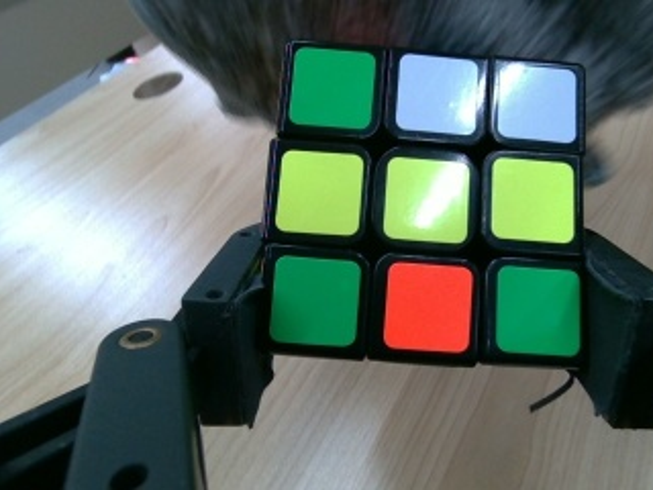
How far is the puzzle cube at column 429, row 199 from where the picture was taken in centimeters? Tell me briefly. Approximately 8 centimetres.
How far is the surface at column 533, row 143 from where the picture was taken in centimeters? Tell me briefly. Approximately 8 centimetres.
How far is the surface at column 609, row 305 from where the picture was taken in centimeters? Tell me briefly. Approximately 7 centimetres.
